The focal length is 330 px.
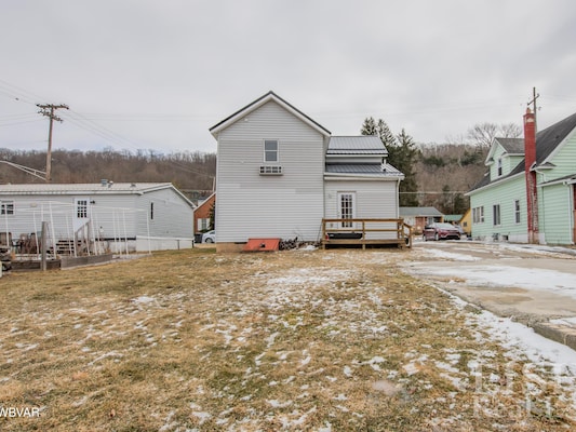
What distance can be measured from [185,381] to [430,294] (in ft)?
13.8

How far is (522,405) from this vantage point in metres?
2.26

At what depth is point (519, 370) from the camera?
2.72 meters

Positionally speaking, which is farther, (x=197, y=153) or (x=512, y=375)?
(x=197, y=153)

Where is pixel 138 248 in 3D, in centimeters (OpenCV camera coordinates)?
(-1003, 222, 2302)

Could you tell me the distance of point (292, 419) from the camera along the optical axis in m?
2.37

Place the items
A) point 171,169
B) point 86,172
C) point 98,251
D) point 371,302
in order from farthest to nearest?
point 171,169 → point 86,172 → point 98,251 → point 371,302

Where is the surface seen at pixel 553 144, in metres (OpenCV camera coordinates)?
(15.84, -4.28, 19.20)

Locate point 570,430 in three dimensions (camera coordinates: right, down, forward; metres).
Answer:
(1.71, 1.30, 1.95)

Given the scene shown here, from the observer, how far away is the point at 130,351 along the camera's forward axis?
3.88m

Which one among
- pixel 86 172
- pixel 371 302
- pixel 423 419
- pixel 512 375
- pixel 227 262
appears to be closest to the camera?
pixel 423 419

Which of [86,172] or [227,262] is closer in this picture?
[227,262]

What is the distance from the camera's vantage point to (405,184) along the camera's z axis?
171ft

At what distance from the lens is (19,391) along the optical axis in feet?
10.2

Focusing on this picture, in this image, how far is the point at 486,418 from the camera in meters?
2.16

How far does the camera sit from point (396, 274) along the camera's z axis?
785 centimetres

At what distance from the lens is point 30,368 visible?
358 centimetres

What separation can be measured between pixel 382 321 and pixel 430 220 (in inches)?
2354

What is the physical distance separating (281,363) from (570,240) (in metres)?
20.3

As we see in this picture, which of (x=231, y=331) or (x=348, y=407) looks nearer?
(x=348, y=407)

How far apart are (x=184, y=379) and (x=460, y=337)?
289cm

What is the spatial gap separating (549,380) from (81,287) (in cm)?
876

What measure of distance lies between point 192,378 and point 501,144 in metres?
26.7
